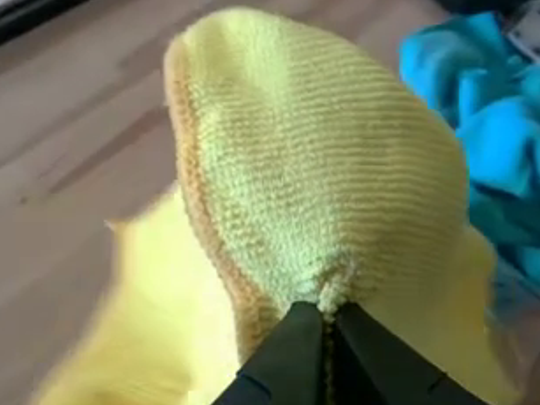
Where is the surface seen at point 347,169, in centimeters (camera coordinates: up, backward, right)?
(0.7, -11.9, 1.6)

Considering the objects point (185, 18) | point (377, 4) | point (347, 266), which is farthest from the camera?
point (377, 4)

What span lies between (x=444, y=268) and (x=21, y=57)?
45.4cm

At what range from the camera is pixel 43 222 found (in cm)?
42.6

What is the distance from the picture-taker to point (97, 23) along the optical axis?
1.699 feet

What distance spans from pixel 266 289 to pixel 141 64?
17.05 inches

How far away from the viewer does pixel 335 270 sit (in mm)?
110

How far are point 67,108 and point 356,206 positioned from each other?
409 mm

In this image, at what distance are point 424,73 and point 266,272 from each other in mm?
360

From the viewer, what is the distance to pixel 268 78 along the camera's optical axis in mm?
130

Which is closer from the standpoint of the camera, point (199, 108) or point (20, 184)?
point (199, 108)

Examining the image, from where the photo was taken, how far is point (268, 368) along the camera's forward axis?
7.5 cm

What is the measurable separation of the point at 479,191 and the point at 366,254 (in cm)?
29.8

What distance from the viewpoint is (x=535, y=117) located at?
1.216ft

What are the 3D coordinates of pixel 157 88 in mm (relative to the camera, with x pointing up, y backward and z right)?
(97, -500, -97)

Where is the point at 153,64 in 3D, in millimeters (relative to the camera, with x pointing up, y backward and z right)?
(121, -510, -102)

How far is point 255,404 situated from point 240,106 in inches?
2.95

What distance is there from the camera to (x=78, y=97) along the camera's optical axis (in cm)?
47.9

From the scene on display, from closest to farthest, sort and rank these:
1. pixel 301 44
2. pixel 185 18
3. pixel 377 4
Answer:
pixel 301 44
pixel 185 18
pixel 377 4

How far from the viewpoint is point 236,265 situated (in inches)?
4.54

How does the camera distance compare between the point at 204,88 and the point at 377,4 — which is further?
the point at 377,4

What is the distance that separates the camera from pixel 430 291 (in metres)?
0.129
